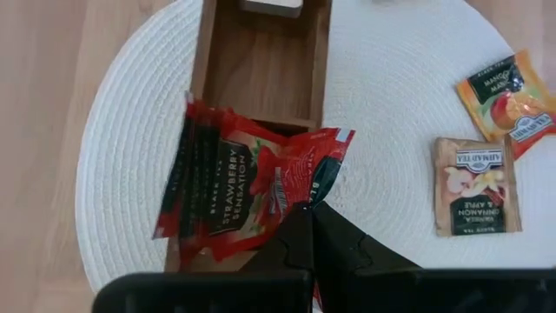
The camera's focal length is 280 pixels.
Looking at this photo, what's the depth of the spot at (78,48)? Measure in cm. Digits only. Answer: 20.3
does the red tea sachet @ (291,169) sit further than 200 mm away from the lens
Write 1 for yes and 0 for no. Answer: 0
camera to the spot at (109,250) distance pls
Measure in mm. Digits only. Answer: 188
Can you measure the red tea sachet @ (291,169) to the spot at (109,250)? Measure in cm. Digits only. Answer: 14.9
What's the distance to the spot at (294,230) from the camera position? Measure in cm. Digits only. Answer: 7.8
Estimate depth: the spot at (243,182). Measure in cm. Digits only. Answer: 13.0
